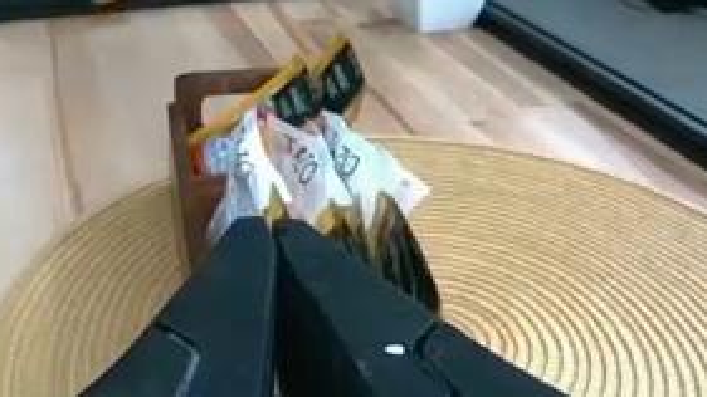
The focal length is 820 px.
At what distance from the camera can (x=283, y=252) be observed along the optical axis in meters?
0.095

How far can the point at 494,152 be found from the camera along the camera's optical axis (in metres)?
0.499

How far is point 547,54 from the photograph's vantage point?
2.083 feet

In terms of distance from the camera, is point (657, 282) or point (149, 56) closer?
point (657, 282)

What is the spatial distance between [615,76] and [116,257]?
0.366 meters

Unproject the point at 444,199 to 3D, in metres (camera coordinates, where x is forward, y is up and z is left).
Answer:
(0.447, 0.000, -0.045)

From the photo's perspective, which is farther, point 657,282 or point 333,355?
point 657,282

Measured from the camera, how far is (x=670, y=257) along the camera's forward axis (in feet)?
1.343

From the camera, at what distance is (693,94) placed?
2583 millimetres

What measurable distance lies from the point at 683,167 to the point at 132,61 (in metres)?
0.377

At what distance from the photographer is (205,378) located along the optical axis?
2.55 inches

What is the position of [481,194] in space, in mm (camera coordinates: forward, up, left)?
(453, 3, -65)

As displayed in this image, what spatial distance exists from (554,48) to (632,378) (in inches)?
13.65

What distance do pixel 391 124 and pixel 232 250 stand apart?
444 millimetres

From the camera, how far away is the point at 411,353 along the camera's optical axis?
7.2 centimetres

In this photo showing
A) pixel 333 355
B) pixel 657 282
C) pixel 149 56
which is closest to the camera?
pixel 333 355

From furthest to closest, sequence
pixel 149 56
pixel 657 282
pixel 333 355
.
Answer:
pixel 149 56
pixel 657 282
pixel 333 355

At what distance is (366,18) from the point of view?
0.719 metres

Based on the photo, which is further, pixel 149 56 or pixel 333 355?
pixel 149 56

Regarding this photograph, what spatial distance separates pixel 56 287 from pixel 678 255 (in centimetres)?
28.7

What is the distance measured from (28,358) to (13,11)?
0.458 m

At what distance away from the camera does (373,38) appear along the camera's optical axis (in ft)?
2.207

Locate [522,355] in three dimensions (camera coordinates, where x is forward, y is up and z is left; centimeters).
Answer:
(34.2, -6.1, -6.4)
